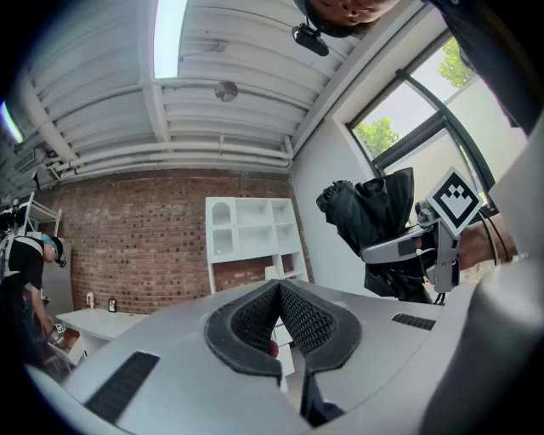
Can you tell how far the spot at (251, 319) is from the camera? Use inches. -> 2.7 inches
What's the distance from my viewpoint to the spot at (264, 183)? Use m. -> 1.921 metres
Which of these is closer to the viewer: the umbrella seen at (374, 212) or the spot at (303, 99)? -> the umbrella seen at (374, 212)
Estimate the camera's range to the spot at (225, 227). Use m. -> 1.189 metres
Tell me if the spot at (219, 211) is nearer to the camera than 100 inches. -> yes
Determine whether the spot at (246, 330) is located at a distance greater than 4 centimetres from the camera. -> yes
